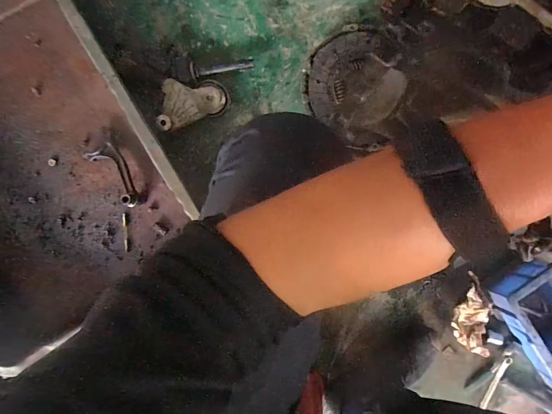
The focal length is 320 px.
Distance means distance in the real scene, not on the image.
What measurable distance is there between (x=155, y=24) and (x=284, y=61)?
0.842 feet

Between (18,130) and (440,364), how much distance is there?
3.144ft

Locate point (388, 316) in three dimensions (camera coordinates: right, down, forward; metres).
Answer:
(0.235, 0.229, 0.659)

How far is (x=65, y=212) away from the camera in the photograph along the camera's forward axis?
0.671 metres

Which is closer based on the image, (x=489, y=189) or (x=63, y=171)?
(x=489, y=189)

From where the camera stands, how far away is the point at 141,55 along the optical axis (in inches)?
23.60

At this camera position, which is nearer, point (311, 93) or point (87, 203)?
point (311, 93)

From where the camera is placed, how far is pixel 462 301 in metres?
0.638

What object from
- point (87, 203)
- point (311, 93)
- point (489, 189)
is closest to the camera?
point (489, 189)

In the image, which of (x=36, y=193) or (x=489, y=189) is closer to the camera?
(x=489, y=189)

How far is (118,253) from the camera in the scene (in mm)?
681

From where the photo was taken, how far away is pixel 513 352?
63.1 centimetres

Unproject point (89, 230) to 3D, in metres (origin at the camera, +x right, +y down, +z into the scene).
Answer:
(-0.373, 0.046, 0.673)

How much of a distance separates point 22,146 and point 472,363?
3.318 ft

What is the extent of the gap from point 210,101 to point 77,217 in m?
0.360

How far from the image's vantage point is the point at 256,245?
152mm

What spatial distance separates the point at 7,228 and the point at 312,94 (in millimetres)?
631

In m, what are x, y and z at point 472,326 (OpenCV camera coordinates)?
(0.399, 0.243, 0.632)

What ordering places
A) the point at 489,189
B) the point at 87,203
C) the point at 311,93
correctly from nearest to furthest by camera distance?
1. the point at 489,189
2. the point at 311,93
3. the point at 87,203

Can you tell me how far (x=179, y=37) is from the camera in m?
0.645

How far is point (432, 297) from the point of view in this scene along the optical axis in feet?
2.130

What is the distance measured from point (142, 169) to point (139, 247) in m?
0.164

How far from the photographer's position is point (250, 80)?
0.650 metres
